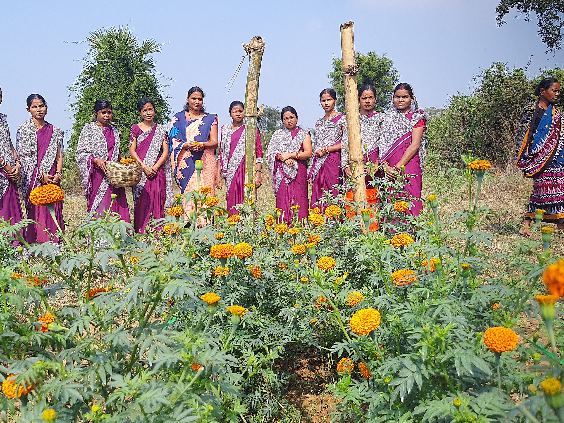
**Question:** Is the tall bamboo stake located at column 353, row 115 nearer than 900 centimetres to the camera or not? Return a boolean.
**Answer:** True

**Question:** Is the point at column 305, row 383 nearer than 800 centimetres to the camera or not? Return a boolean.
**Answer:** True

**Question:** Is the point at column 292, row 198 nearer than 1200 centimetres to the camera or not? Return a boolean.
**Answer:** True

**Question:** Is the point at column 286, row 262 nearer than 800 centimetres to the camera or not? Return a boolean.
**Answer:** True

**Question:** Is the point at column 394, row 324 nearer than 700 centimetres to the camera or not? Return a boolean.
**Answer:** True

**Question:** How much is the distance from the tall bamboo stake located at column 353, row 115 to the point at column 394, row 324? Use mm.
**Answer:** 2612 millimetres.

